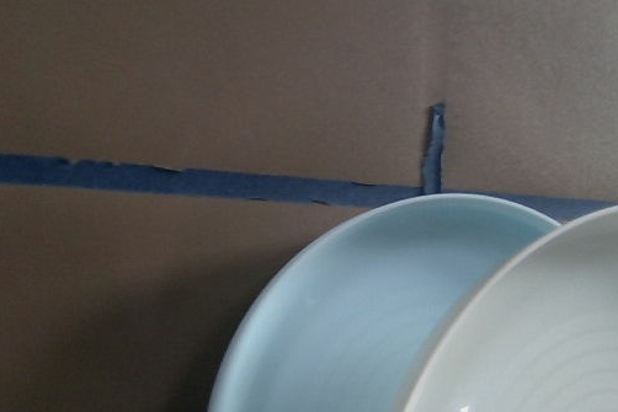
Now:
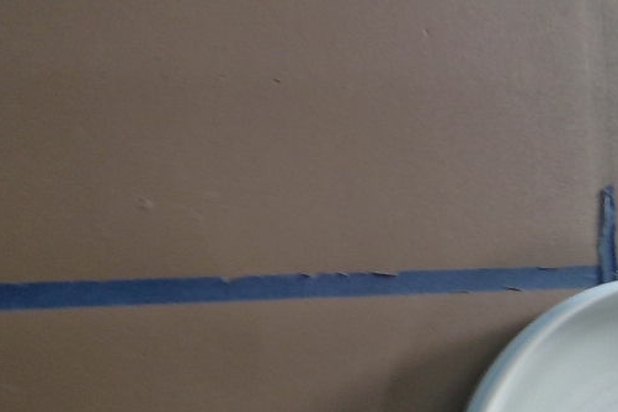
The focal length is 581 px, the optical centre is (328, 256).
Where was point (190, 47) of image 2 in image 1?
out of view
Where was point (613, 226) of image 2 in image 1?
[440, 147]
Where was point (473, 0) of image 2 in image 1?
out of view
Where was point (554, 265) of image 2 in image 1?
[368, 181]
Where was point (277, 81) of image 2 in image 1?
out of view
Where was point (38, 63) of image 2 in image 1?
out of view
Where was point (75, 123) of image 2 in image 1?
out of view
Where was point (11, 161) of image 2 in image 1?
out of view
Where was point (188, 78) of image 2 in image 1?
out of view
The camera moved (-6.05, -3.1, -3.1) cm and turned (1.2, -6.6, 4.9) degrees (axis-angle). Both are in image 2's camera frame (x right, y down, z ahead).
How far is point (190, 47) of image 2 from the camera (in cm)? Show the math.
Same point in image 1: out of view, so can't triangulate
Depth ≈ 23.5 cm
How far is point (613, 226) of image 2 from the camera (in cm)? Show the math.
Same point in image 1: (440, 147)
Lens distortion: small
Corrected for the turn = (440, 147) rotated by (-1.2, 6.6, -4.9) degrees = (501, 144)
Shift in x = 501 − 613 = -112 px
Pixels from centre = 501 − 328 = 173 px
Depth = (focal length × move right − pixels from centre × move ahead) ÷ shift = (581 × (-6.05) − 173 × (-3.1)) ÷ (-112) = (-3515.05 − (-536.3)) ÷ (-112) = -2978.75 ÷ (-112) = 26.6 cm
